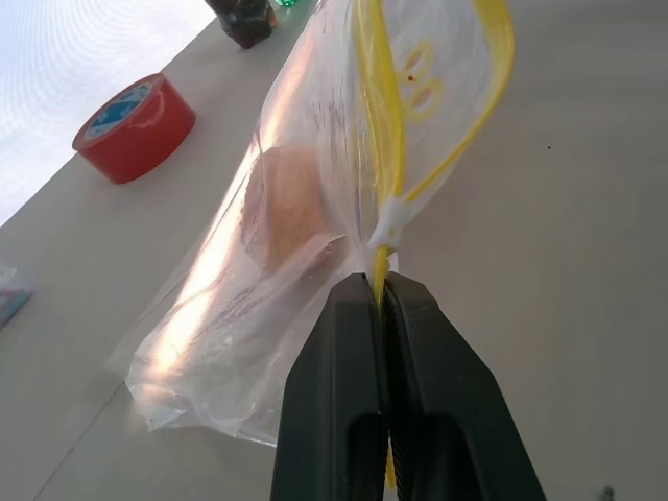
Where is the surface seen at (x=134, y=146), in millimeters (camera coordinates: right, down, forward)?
(-197, -105, 400)

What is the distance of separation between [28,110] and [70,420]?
603 millimetres

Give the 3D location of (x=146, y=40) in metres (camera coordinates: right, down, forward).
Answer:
(-0.331, -0.374, 0.713)

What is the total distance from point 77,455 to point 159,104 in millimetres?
319

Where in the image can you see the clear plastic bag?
(281,239)

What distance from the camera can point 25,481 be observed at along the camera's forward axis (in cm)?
22.0

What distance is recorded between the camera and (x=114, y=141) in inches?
15.41

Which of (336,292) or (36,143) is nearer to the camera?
(336,292)

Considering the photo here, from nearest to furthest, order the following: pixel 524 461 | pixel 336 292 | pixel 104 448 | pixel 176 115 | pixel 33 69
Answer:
pixel 524 461 < pixel 336 292 < pixel 104 448 < pixel 176 115 < pixel 33 69

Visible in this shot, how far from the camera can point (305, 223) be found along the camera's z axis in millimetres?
206

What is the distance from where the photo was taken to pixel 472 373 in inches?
2.53

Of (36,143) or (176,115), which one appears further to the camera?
(36,143)

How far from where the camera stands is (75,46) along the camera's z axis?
655 mm

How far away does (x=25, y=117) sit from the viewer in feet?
2.071

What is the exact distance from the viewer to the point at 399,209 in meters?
0.089

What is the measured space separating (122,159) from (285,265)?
0.946ft

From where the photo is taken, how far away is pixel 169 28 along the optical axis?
0.734 m
